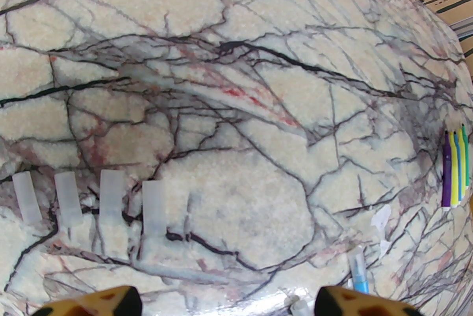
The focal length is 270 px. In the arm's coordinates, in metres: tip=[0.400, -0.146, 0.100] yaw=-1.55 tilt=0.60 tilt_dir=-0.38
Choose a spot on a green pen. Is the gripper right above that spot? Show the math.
Green pen: pixel (303, 315)
Where the gripper would land: (182, 245)
Error right in the image ≈ 0.101 m
Error up in the image ≈ -0.073 m
Image right, in the arm's axes = (cos(yaw), sin(yaw)) = (cos(-1.55), sin(-1.55)) = (0.021, -1.000)
Image up, in the arm's axes = (-sin(yaw), cos(yaw)) = (1.000, 0.021)
Move = error right × image right + error up × image up = 0.101 × (0.021, -1.000) + (-0.073) × (1.000, 0.021) = (-0.071, -0.103) m
Target = tip + move = (0.400, -0.146) + (-0.071, -0.103) = (0.329, -0.249) m
Length of the move = √((-0.071)² + (-0.103)²) = 0.125 m
Lined up (within 0.02 m)? 0.125 ≥ 0.02, so no
